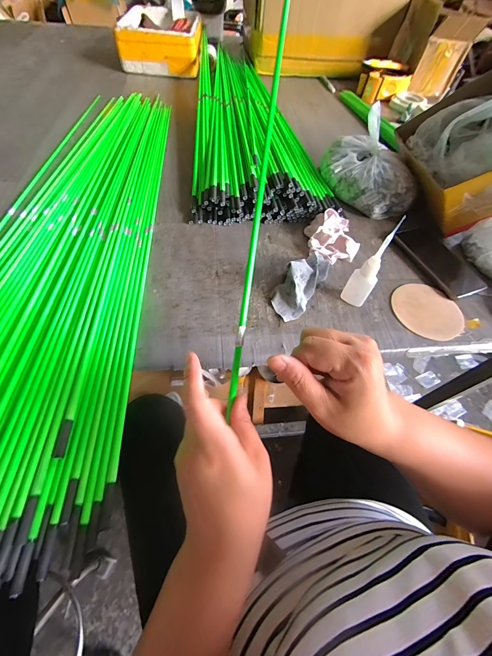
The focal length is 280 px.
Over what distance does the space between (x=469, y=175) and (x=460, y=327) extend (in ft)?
0.853

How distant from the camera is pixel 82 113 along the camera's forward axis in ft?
2.336

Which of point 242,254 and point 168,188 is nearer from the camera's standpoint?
point 242,254

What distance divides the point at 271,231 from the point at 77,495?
1.548 feet

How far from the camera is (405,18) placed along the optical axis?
0.854m

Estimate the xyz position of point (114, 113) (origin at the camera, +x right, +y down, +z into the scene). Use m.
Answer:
(-0.329, -0.538, 0.707)

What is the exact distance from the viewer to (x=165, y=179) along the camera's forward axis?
583 mm

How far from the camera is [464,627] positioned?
0.171 meters

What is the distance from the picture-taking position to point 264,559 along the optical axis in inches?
13.12

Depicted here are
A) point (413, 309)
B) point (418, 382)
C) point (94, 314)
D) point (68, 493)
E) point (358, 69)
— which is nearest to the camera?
point (68, 493)

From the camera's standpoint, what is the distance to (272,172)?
0.526 meters

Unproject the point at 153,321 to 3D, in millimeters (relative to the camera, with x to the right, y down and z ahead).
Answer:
(-129, -9, 396)

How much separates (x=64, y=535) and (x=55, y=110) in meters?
0.920

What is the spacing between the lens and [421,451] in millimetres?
229

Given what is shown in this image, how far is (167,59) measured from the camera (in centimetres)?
82.3

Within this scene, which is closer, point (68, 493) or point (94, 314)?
point (68, 493)

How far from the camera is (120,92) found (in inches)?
31.38

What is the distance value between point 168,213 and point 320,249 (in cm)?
28.7

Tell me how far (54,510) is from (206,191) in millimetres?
500

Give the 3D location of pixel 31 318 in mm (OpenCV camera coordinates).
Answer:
(-289, -13, 380)

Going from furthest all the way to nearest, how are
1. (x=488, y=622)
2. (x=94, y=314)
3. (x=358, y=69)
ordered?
(x=358, y=69), (x=94, y=314), (x=488, y=622)

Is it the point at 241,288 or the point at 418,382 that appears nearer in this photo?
the point at 241,288

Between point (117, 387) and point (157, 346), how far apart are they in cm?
7.1
